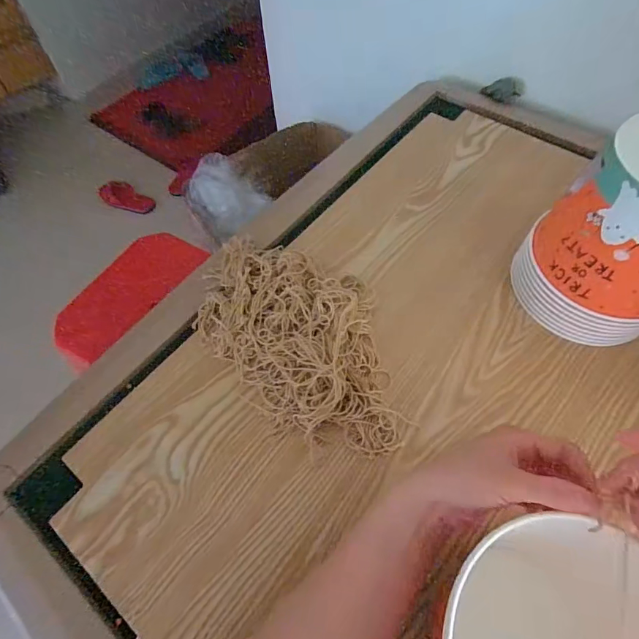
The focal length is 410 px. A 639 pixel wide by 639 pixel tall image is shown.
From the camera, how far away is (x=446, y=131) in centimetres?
63.9

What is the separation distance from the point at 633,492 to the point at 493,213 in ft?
1.30

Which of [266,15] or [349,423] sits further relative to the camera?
[266,15]

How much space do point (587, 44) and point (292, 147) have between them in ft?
1.95

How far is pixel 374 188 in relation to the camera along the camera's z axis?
58.0 cm

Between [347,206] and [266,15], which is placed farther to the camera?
[266,15]

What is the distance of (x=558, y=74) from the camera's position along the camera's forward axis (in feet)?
2.44

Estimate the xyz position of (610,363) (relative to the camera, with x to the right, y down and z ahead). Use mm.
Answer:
(316, 48, 444)

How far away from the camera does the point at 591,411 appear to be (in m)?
0.42

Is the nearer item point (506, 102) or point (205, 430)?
point (205, 430)

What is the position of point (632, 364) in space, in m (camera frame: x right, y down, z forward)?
(0.341, 0.049, 0.443)

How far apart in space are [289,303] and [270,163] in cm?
62.6

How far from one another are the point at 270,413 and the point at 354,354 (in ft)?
0.35

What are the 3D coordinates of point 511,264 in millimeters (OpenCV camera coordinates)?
(238, -68, 505)

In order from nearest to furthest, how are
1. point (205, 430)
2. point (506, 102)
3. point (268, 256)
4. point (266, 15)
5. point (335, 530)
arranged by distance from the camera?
1. point (335, 530)
2. point (205, 430)
3. point (268, 256)
4. point (506, 102)
5. point (266, 15)

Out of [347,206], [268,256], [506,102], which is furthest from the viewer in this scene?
[506,102]

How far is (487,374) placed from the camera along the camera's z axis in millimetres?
445

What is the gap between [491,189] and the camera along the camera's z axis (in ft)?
1.87

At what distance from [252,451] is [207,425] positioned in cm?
5.6

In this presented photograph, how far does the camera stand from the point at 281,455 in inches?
15.87

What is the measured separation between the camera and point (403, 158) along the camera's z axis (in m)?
0.61

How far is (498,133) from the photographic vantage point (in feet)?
2.05

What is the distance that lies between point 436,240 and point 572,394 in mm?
238
